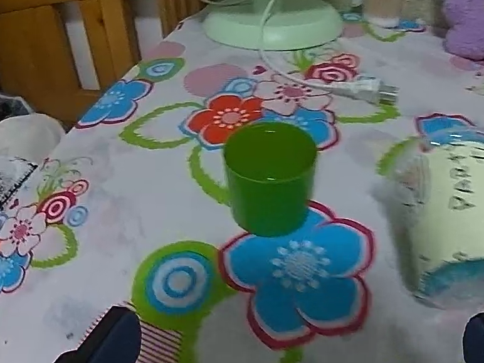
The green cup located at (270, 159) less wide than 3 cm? no
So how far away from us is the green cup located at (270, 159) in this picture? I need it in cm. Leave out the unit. 23.2
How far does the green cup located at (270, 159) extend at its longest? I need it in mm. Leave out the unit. 67
